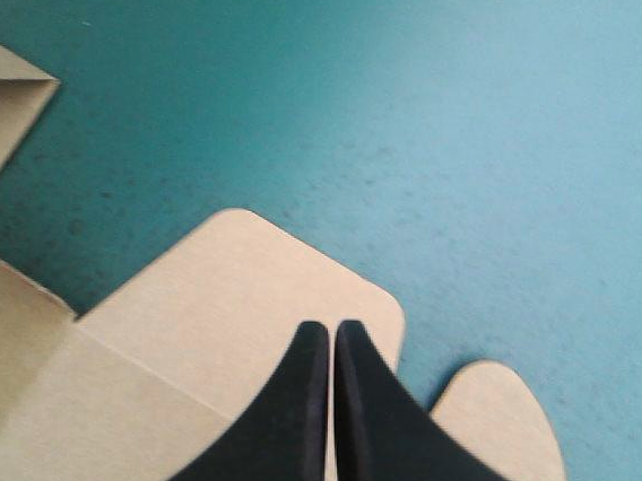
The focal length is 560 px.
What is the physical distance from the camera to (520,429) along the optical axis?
304 millimetres

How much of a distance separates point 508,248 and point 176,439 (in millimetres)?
208

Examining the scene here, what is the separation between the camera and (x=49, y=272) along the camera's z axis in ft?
1.056

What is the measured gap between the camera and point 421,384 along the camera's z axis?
30.9 cm

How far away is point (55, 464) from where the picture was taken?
29.9 cm

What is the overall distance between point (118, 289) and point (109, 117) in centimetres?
10.4

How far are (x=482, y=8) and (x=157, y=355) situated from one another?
281mm

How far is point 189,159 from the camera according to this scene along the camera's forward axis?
0.331 meters

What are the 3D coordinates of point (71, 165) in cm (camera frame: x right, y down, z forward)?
(-14.8, -4.5, 33.1)

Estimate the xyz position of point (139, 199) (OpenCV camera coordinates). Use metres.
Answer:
(-0.106, -0.024, 0.327)

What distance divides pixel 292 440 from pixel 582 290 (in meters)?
0.280

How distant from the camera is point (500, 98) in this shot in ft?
1.087

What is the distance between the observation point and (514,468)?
30.2cm

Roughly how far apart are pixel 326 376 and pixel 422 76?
0.899 feet

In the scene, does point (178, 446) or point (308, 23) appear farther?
point (308, 23)

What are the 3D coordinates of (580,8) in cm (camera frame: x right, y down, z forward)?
(15.9, -14.3, 33.9)

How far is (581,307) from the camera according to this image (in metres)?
0.312

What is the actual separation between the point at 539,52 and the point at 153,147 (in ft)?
0.786

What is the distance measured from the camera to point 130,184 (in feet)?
1.079
